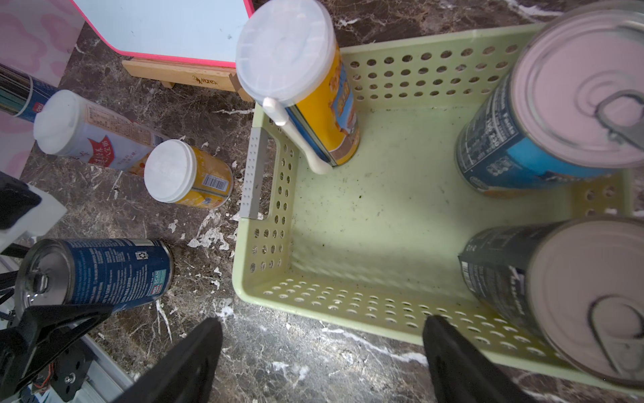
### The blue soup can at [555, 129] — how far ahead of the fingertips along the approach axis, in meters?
The blue soup can at [555, 129] is 0.064 meters ahead.

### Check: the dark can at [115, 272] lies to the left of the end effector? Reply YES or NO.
YES

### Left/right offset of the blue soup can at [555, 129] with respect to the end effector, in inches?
5.0 inches to the right, roughly.

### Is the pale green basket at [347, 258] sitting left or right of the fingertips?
Easy: right.

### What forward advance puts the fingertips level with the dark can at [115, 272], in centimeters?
The dark can at [115, 272] is 12.3 centimeters ahead.

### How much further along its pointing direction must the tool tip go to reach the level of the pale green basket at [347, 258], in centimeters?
I'd say 13.7 centimeters.

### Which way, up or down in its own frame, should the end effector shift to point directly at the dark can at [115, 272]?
In gripper coordinates, the vertical direction toward the dark can at [115, 272] is down.

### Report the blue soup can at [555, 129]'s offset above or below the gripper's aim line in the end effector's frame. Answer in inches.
The gripper's vertical error to the blue soup can at [555, 129], expressed in its own frame, is 2.6 inches up.

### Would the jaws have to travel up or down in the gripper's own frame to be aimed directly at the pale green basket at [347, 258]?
For pointing at the pale green basket at [347, 258], the required vertical shift in the gripper's frame is down.

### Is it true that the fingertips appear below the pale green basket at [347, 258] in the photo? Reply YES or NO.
YES.

